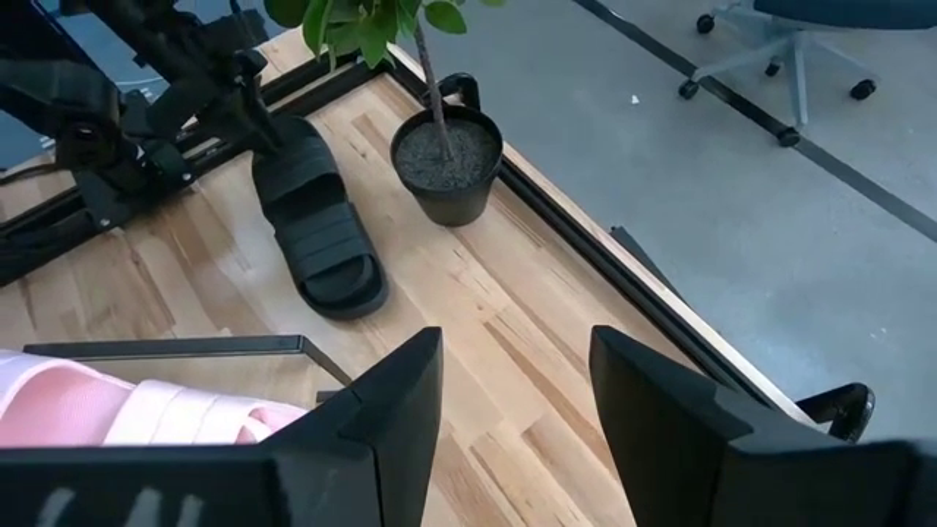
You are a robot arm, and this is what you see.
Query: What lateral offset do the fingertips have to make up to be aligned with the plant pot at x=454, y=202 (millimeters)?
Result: 36 left
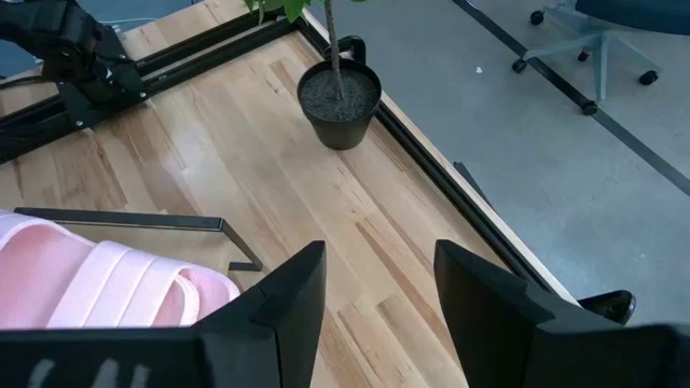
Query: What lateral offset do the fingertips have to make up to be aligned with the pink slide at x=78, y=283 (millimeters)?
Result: 224 left
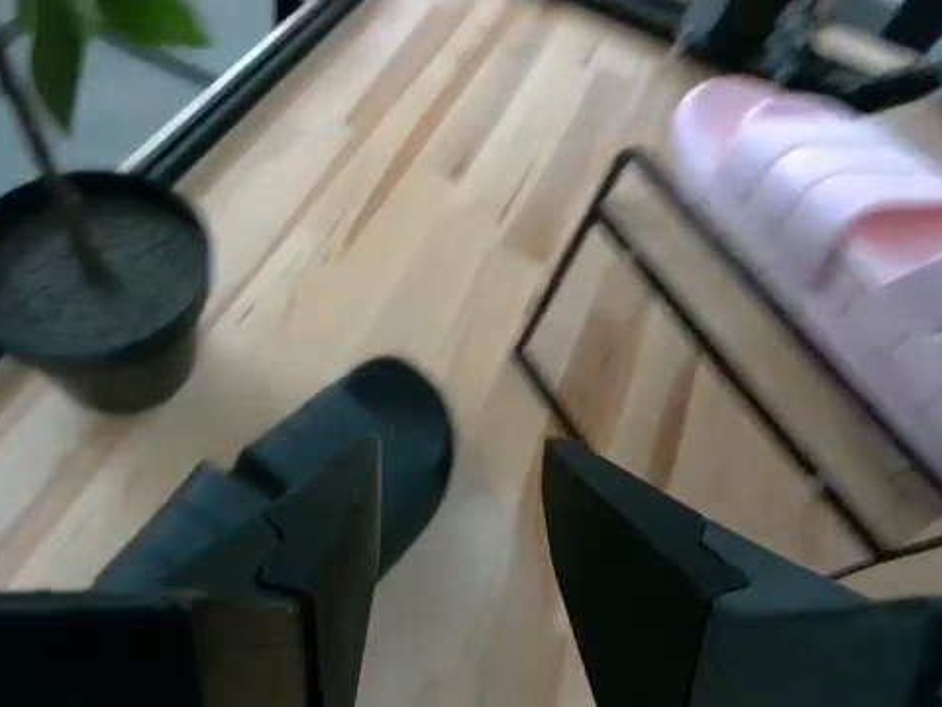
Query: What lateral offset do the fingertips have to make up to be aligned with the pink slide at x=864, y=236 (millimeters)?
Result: 171 right
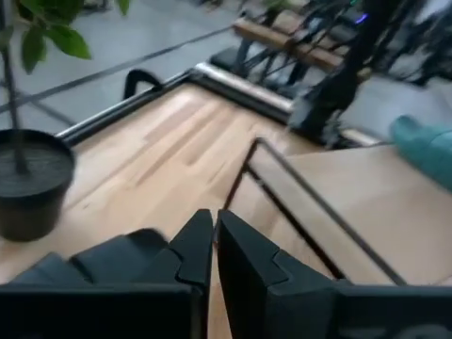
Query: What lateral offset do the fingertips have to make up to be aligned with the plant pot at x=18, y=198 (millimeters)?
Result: 186 left
